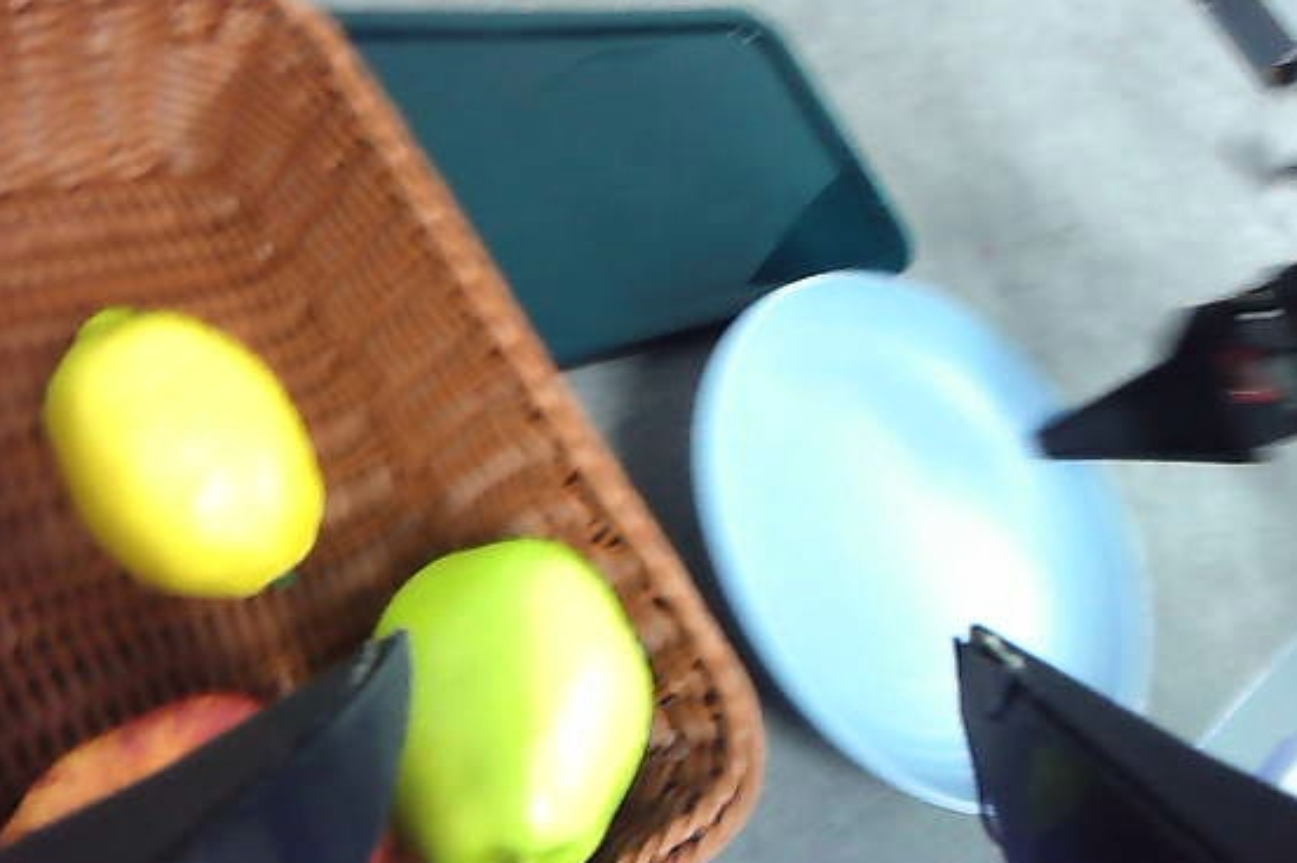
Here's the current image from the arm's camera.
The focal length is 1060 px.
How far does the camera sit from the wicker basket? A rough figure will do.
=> 0.30 metres
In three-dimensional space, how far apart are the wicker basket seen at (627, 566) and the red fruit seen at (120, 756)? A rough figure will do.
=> 0.13 metres
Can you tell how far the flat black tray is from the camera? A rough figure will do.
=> 0.45 metres
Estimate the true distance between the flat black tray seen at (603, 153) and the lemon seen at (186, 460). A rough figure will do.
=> 0.26 metres
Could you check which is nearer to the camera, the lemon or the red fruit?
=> the red fruit
